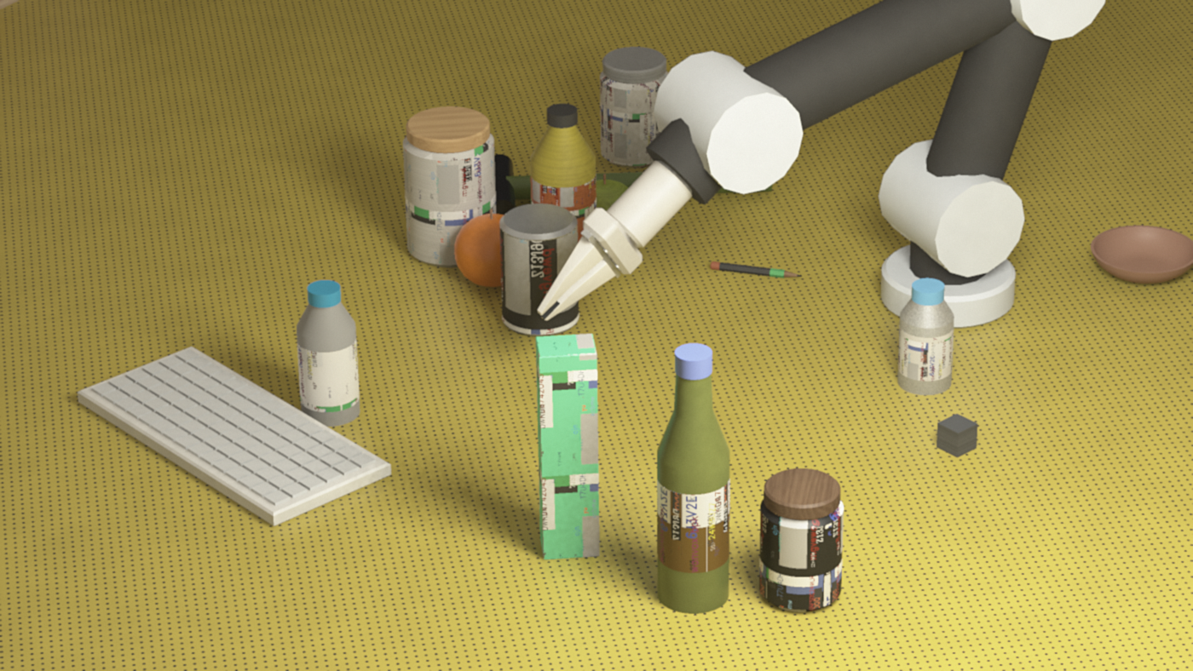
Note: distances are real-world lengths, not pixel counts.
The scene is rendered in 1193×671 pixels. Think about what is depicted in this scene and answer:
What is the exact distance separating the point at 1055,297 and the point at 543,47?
808mm

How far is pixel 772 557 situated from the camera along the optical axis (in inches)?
111.31

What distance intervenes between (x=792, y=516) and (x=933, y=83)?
110.1cm

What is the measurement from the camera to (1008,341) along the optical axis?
128.41 inches

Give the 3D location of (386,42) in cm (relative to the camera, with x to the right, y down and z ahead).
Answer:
(-24.0, -33.5, 391.5)

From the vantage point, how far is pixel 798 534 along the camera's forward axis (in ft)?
9.20

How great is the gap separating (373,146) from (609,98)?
0.890 ft

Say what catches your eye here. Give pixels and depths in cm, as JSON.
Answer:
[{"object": "can", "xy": [535, 266], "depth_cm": 324.0}, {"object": "bottle", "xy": [925, 340], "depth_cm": 314.3}]

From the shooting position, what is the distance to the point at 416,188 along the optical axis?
3.38 m

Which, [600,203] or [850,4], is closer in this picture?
[600,203]

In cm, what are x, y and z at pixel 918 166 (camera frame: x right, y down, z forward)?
(30.8, -16.2, 327.8)

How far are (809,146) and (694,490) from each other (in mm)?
935

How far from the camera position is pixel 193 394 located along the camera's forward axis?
124.23 inches

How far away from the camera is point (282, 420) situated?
3.11m

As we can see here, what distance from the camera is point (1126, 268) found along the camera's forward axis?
3.38 m

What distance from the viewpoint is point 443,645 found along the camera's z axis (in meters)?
2.81

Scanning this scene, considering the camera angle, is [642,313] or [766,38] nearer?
[642,313]

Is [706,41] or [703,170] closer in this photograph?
[703,170]
